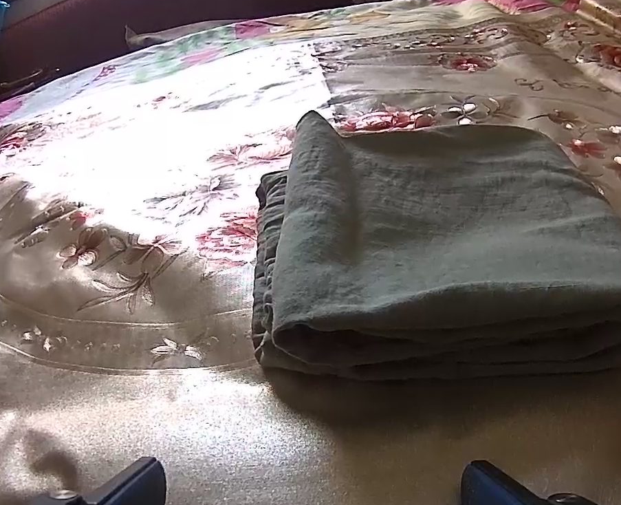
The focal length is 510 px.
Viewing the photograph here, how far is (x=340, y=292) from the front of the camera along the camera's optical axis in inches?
7.39

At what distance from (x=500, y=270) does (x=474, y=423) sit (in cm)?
6.5

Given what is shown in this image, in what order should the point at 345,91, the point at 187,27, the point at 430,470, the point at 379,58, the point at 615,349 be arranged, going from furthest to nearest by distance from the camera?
1. the point at 187,27
2. the point at 379,58
3. the point at 345,91
4. the point at 615,349
5. the point at 430,470

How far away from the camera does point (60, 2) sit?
195.3 centimetres

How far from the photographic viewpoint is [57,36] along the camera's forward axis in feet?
6.329

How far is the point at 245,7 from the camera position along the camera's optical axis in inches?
78.71

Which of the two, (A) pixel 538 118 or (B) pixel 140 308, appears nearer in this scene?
(B) pixel 140 308

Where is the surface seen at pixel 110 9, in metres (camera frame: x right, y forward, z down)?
(-0.847, 1.935, -1.088)

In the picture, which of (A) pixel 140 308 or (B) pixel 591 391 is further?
(A) pixel 140 308

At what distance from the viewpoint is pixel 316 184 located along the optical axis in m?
0.259

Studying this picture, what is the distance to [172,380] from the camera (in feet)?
0.768

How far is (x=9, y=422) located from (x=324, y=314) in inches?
7.23

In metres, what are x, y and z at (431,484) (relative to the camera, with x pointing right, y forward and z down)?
(0.040, 0.153, 0.075)

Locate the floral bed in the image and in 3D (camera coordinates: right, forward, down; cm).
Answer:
[68,254], at (-17.6, 34.6, -0.4)

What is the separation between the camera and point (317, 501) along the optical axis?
153mm

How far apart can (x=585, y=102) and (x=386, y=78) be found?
0.243 meters

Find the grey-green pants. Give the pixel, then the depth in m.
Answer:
(453, 254), 0.232 m

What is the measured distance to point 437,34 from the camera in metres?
0.785

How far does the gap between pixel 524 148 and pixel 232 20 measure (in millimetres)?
1903
